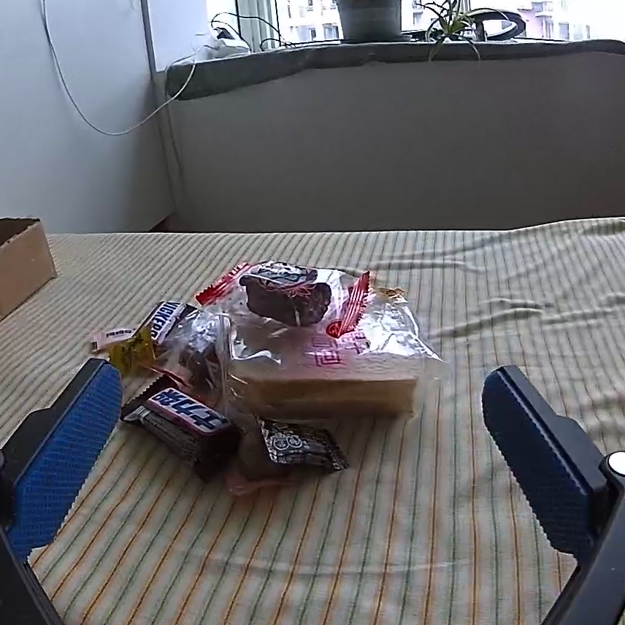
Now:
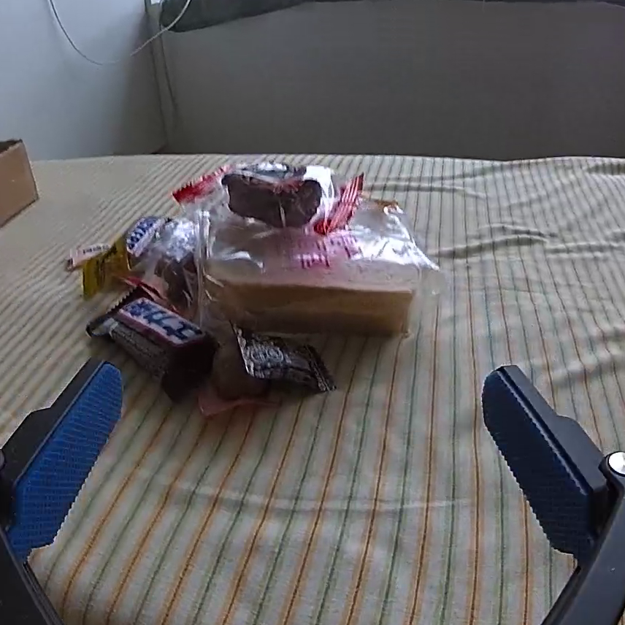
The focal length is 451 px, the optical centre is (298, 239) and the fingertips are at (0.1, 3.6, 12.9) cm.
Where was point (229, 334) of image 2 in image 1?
[253, 425]
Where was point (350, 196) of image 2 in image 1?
[357, 295]
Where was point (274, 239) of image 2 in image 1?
[289, 336]
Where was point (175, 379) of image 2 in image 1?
[206, 464]
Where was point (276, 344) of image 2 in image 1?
[295, 431]
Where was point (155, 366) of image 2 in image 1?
[186, 452]
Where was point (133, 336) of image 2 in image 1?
[164, 424]
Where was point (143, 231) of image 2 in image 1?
[164, 318]
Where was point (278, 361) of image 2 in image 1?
[298, 448]
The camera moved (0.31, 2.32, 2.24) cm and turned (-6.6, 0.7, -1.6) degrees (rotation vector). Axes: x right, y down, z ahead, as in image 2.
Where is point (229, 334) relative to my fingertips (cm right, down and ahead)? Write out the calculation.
Same point in image 1: (253, 425)
Lens distortion: too large to triangulate
Depth ≈ 18.3 cm
Right of the camera ≈ -2.9 cm
Down from the camera ≈ 4.0 cm
Offset = (right, down, depth) − fingertips = (-2.9, 4.0, 18.3) − (0.1, 3.6, 12.9) = (-3.0, 0.4, 5.4) cm
Between the fingers? no
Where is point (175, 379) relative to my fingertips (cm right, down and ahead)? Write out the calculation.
Same point in image 1: (206, 464)
Lens distortion: too large to triangulate
Depth ≈ 18.5 cm
Right of the camera ≈ -5.4 cm
Down from the camera ≈ 6.1 cm
Offset = (right, down, depth) − fingertips = (-5.4, 6.1, 18.5) − (0.1, 3.6, 12.9) = (-5.5, 2.5, 5.6) cm
Between the fingers? no
